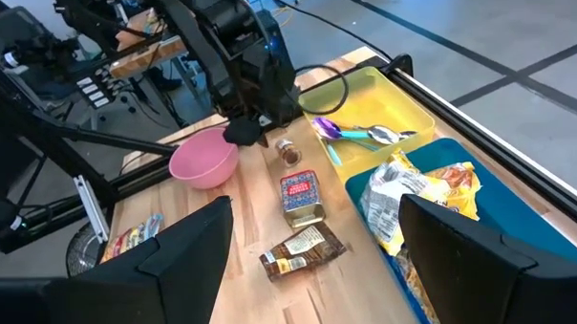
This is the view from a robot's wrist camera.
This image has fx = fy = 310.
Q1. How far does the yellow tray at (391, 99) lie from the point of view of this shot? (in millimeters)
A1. About 662 mm.

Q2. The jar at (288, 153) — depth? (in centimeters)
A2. 62.4 cm, roughly.

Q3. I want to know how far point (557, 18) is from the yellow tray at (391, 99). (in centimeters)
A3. Estimated: 225.0 cm.

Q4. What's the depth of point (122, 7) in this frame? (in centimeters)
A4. Its depth is about 229.8 cm.

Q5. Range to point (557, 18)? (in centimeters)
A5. 202.8 cm.

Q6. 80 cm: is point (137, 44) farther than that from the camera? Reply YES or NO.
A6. YES.

